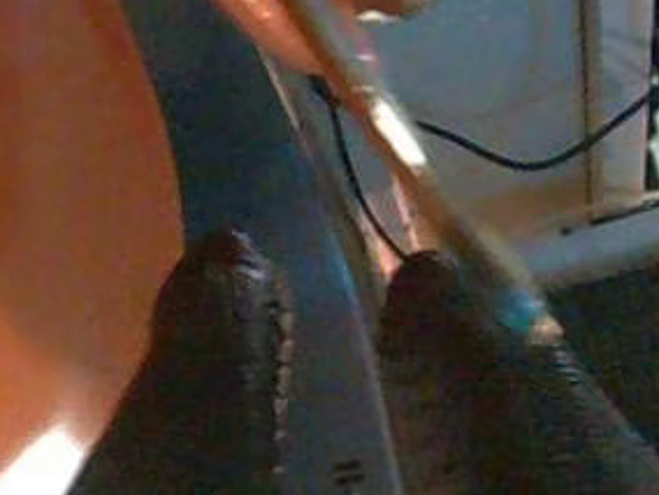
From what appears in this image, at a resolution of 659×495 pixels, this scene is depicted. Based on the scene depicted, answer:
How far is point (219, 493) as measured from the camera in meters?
0.07

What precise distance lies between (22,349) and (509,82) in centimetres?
59.4

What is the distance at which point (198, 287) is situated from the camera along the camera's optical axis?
3.72 inches

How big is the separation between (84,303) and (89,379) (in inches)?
0.52

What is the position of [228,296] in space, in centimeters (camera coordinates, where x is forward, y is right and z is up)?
(9.2, -1.0, -0.5)

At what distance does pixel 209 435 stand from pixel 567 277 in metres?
0.68

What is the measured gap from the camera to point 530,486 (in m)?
0.07

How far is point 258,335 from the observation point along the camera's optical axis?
0.287 feet

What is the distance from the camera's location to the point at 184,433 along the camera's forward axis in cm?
7.2

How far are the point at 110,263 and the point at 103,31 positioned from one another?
0.05 meters

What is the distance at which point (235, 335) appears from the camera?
85 millimetres

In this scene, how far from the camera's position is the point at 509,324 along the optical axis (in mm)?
82

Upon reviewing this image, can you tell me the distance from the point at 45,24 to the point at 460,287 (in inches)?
4.38

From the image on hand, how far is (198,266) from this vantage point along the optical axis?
100mm

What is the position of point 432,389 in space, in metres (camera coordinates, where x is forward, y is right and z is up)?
(0.079, 0.008, -0.012)

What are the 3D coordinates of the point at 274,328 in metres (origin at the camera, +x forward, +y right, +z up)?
(0.094, -0.006, -0.008)

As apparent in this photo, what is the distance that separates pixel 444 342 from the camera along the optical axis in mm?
82
